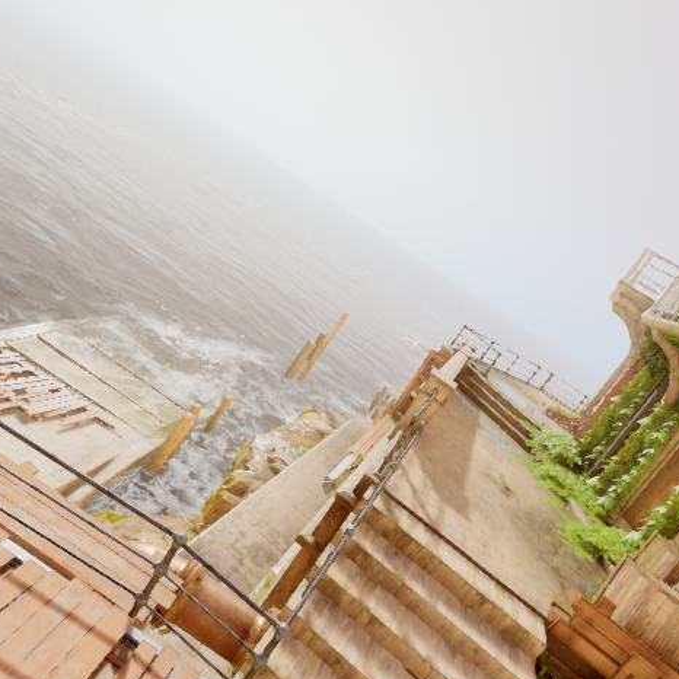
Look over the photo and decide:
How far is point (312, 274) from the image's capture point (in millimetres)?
68988

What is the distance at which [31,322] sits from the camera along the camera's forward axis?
20.1 m

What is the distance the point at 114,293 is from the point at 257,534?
67.6ft

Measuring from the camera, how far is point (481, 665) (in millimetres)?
5156

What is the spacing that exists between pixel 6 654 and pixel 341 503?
3.69 metres

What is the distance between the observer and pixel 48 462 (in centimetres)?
1263

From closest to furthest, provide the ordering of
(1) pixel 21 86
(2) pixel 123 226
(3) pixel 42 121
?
(2) pixel 123 226, (3) pixel 42 121, (1) pixel 21 86

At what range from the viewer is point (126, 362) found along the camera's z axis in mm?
20163

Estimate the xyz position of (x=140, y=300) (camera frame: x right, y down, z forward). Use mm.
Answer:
(-11600, -2320, 28333)

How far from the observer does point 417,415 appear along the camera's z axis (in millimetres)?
6290

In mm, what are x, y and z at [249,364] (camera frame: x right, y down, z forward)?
(-5158, 1455, 27875)

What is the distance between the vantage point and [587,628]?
5.47m

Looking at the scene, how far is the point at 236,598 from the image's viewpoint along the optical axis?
5.22 metres

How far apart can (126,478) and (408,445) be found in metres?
12.3

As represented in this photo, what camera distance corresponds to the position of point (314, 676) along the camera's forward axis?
14.9 ft

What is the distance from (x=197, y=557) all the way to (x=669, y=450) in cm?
1046

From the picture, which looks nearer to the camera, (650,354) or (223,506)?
(650,354)

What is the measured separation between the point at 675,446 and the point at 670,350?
2.14 metres

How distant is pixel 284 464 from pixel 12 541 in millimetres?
12728

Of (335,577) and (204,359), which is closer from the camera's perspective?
(335,577)

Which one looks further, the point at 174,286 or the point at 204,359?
the point at 174,286

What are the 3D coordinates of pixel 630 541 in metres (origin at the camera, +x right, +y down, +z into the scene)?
(5.71, 3.95, 8.88)

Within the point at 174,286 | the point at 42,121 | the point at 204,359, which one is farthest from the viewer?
the point at 42,121
